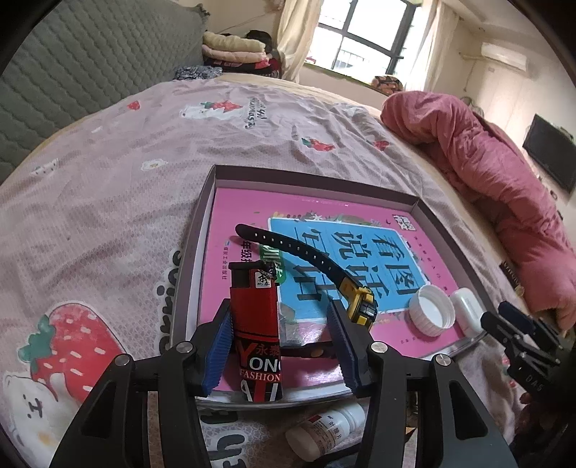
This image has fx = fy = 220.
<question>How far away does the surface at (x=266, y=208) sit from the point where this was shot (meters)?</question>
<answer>Around 0.24 meters</answer>
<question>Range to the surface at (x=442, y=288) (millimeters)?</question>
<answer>Around 210 millimeters</answer>
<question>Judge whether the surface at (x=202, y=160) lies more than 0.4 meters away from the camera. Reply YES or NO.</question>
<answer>NO</answer>
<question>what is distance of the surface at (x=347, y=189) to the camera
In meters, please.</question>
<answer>Around 0.28 meters</answer>
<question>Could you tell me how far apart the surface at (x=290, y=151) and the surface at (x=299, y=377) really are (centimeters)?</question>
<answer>Around 34 centimeters</answer>
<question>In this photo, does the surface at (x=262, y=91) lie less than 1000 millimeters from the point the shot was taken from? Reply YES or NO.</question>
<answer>YES</answer>
